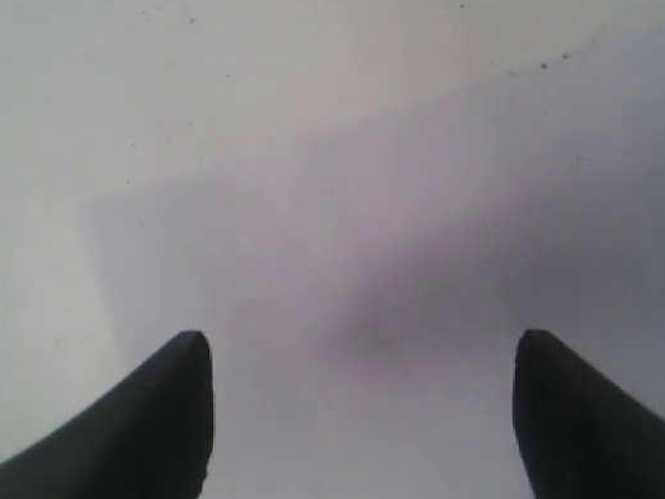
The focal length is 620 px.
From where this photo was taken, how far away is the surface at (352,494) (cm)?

15

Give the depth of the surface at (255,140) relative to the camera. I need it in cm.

15

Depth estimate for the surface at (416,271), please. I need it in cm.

15

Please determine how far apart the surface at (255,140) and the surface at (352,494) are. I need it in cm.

8

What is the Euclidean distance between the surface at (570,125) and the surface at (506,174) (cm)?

2

